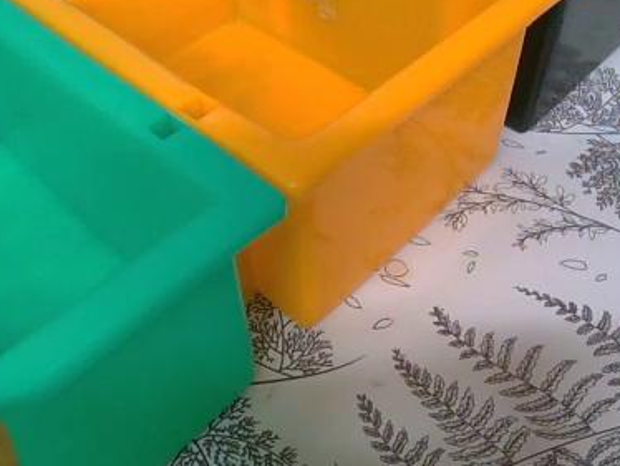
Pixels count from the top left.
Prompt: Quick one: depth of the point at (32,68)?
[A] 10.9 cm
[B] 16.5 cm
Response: B

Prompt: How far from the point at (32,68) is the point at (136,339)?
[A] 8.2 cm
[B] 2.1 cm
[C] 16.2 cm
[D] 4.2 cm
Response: A

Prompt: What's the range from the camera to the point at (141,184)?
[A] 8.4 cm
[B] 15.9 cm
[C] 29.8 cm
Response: B

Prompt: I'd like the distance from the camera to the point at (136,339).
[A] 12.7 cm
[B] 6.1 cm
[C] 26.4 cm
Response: A

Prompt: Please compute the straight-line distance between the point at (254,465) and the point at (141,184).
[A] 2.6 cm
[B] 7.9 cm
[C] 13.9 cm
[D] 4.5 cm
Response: B

